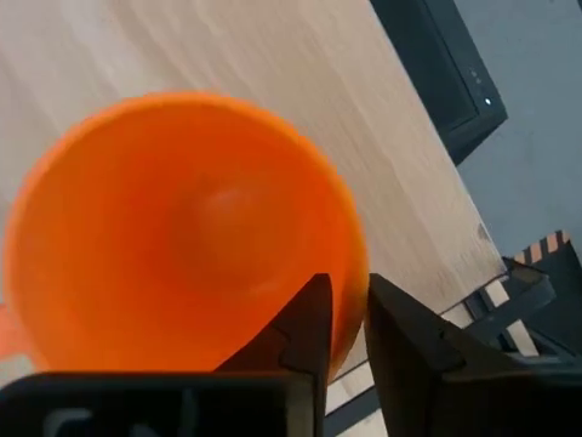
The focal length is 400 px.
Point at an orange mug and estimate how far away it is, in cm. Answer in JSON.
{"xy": [184, 216], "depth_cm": 13.5}
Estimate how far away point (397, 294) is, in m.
0.091
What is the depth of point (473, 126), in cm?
67.9
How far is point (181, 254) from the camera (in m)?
0.137
